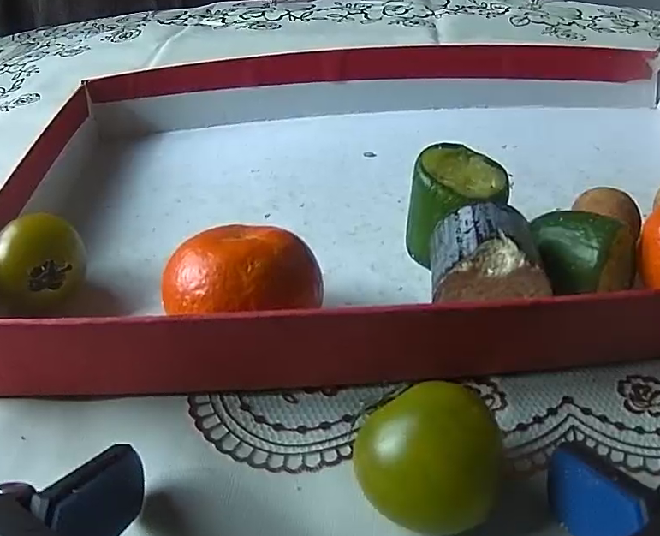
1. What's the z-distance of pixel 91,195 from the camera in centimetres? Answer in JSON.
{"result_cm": 27.1}
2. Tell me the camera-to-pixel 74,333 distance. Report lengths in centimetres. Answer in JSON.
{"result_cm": 15.7}
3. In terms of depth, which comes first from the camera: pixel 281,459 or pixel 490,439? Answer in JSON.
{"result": "pixel 490,439"}
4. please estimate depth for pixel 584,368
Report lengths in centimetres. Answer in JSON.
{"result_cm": 17.7}
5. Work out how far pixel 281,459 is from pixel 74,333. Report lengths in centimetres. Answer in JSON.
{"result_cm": 6.3}
